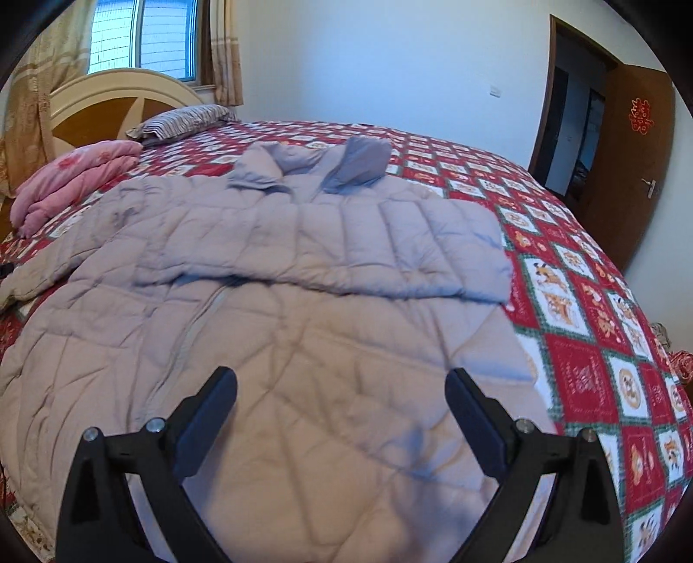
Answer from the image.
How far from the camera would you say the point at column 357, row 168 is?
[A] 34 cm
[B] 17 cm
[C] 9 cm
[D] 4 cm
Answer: A
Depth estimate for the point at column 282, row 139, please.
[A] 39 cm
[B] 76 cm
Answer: B
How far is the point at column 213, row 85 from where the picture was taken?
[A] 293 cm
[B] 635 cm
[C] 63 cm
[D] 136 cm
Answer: D
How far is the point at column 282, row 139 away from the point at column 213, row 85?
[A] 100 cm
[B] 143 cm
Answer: B
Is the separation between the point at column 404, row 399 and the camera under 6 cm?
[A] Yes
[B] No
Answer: B
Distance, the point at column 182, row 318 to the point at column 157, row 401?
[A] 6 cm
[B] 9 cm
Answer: A
